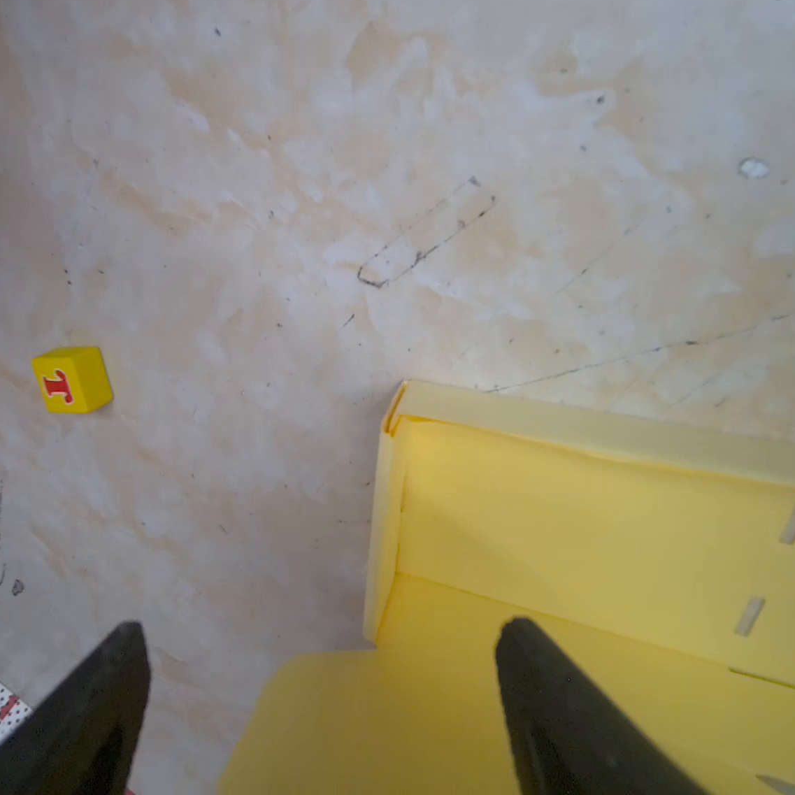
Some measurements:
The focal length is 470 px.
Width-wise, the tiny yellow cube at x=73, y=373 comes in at 3.3 cm.
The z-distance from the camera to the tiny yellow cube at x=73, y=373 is 24.0 cm.
